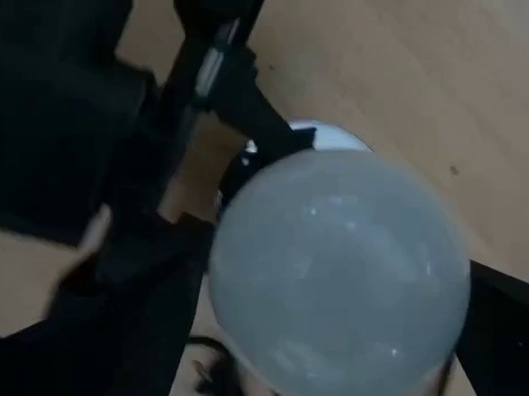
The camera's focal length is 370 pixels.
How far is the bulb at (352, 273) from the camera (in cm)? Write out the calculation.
Actual size ≈ 5.8 cm
Opposite edges: (210, 273), (468, 273)
Size in the image = 468 − 210 = 258 px
Distance = focal length × actual size ÷ size in the image = 370 × 5.8 ÷ 258 = 8.3 cm
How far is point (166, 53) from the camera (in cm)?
21.0
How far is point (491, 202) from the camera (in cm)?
21.4
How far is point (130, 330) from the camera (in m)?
0.067
